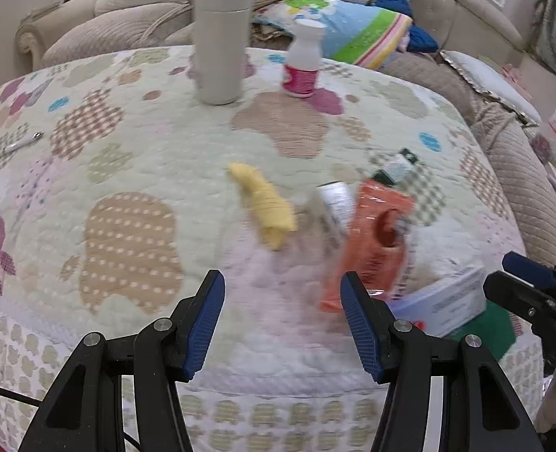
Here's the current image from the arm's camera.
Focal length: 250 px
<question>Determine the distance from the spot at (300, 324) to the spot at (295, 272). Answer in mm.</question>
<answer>Between the spot at (300, 324) and the spot at (295, 272), the distance is 42 millimeters.</answer>
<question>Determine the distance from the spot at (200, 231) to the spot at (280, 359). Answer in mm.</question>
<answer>Between the spot at (200, 231) and the spot at (280, 359), the distance is 118 millimeters.</answer>
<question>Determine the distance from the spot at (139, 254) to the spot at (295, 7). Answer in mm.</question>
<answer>Between the spot at (139, 254) and the spot at (295, 7), the distance is 925 millimeters.</answer>
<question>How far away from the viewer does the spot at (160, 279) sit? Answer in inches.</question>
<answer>In camera coordinates, the spot at (160, 279) has a depth of 7.0 inches.</answer>
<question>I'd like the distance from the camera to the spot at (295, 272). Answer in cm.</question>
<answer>In this image, the depth of the spot at (295, 272) is roughly 19.8 centimeters.</answer>
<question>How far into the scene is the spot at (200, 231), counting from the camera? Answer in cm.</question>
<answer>The spot at (200, 231) appears at a camera distance of 20.3 centimeters.</answer>
